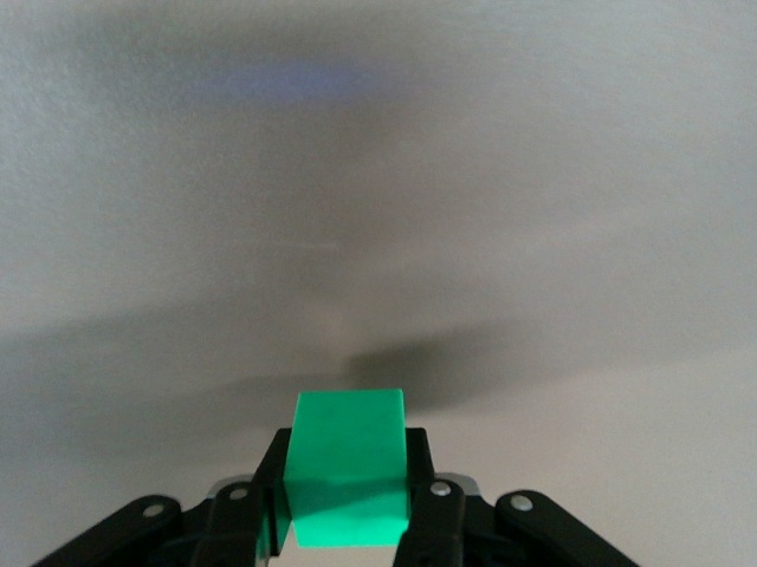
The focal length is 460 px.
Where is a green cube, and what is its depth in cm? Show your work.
Position in the image: (350, 467)
Edge pixels: (284, 470), (407, 467)
Size in pixels = sqrt((407 - 284)^2 + (470 - 467)^2) = 123 px
Physical size: about 3.5 cm
Distance from the camera = focal length * physical size / size in pixels = 460 * 3.5 / 123 = 13.1 cm
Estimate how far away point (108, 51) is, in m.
0.12
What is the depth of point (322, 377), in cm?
17.5
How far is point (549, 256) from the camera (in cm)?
15.0
